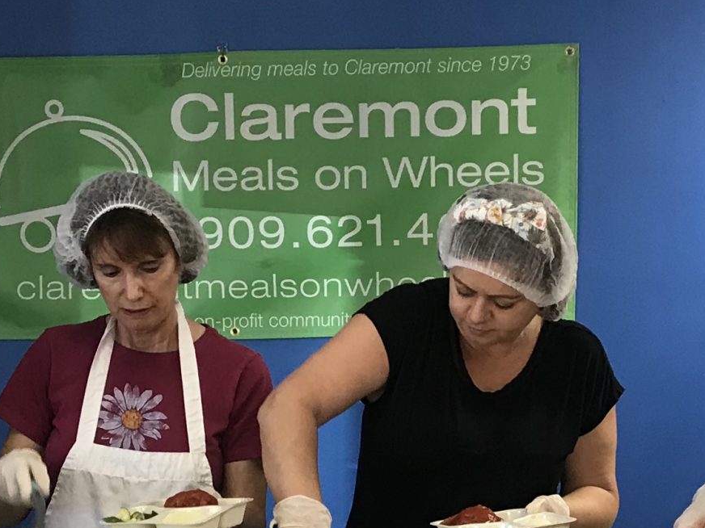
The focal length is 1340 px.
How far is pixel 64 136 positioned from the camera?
146 inches

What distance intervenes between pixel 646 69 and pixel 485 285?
1.57 m

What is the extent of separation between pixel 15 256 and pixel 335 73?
101cm

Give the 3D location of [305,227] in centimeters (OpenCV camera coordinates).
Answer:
(-13, -10, 367)

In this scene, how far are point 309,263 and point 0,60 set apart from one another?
101cm

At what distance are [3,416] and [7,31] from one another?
4.81ft

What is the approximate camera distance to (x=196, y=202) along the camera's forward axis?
369cm

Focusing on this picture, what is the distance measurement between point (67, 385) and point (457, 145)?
141 centimetres

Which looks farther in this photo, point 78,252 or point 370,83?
point 370,83

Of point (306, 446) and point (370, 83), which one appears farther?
point (370, 83)

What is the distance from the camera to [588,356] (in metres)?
2.43

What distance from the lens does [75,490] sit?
100 inches

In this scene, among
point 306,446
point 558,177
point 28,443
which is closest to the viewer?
point 306,446

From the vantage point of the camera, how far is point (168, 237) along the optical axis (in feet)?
8.40

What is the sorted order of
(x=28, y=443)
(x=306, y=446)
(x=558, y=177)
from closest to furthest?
(x=306, y=446) → (x=28, y=443) → (x=558, y=177)

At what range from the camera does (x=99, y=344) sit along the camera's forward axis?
2.65 m

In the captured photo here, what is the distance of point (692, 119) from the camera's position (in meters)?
3.56

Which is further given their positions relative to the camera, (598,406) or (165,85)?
(165,85)

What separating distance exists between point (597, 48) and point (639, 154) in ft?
0.98

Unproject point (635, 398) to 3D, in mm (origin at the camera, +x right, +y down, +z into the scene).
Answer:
(764, 364, 3607)

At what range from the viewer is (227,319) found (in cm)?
371

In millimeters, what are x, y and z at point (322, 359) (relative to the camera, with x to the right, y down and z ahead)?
(-50, 163, 2274)

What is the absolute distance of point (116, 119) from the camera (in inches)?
146
